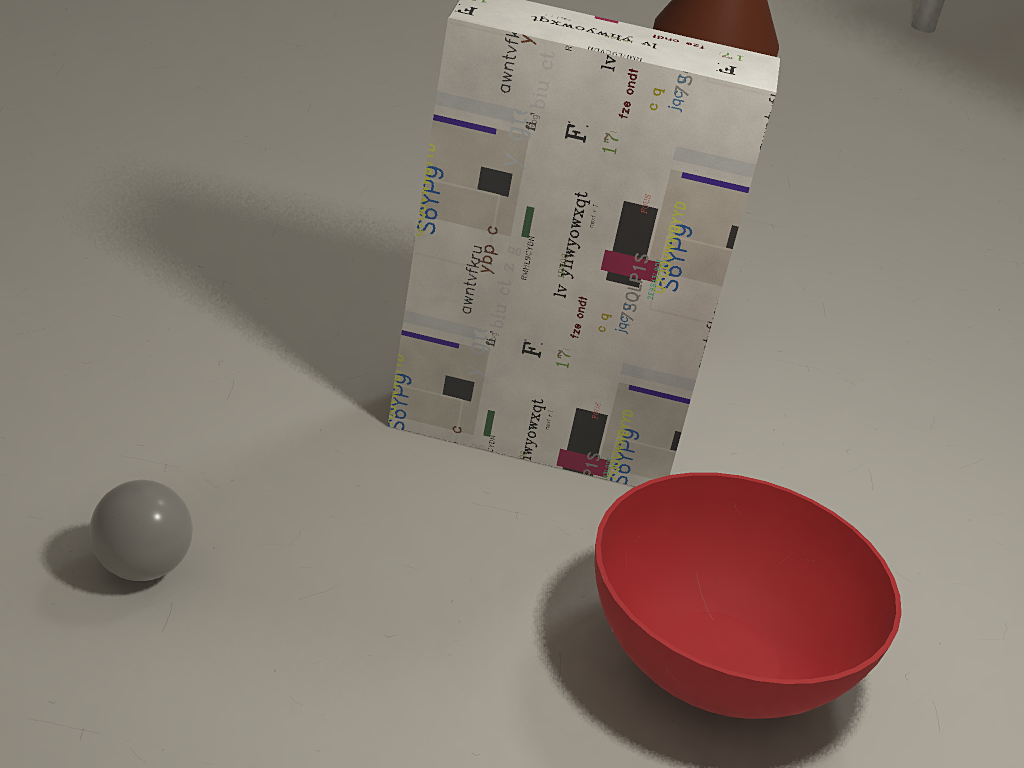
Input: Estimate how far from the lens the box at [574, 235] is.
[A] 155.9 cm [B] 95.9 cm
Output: B
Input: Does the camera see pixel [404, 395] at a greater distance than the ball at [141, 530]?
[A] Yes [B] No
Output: A
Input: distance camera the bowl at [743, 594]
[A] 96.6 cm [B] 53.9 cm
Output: A
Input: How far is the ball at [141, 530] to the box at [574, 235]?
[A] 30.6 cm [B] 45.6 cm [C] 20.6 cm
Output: A
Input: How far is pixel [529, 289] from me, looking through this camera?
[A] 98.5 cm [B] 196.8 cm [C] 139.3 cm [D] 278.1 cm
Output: A
